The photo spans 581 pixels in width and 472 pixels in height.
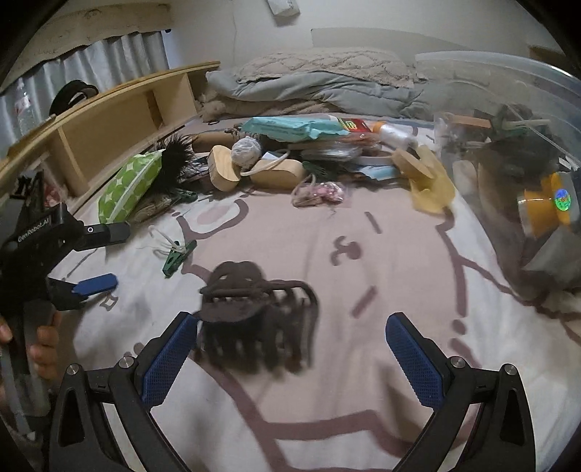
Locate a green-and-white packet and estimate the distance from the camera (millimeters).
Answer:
[131,185], 241 millimeters

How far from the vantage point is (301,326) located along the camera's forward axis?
152 mm

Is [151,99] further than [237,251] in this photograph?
Yes

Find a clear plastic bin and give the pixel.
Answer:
[523, 174]

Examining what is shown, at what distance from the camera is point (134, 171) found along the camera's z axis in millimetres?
244

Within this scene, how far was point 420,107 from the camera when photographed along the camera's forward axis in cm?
55.2

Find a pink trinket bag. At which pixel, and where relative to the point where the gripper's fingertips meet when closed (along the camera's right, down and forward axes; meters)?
(320, 192), offset (0.032, -0.106, 0.136)

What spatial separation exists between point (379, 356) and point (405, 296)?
2.12 inches

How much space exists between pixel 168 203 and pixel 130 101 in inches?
37.92

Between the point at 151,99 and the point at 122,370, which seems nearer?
the point at 122,370

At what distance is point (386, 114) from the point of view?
60.5 centimetres

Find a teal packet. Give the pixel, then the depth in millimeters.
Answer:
(287, 127), 271 millimeters

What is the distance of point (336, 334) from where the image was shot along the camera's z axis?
144 mm

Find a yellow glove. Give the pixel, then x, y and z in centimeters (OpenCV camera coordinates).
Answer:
(432, 182), at (18.0, -8.7, 23.9)

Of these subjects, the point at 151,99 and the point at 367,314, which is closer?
the point at 367,314

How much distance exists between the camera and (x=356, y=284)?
0.563ft

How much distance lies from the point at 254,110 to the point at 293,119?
0.578 m

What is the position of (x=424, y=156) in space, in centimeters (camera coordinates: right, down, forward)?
(19.5, -13.8, 26.9)

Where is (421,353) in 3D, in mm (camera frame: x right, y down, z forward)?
(50, 40, 70)

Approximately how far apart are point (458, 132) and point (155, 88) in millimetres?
1314

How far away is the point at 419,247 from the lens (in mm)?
191

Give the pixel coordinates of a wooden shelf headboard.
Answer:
(109,123)

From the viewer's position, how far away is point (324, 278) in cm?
18.1
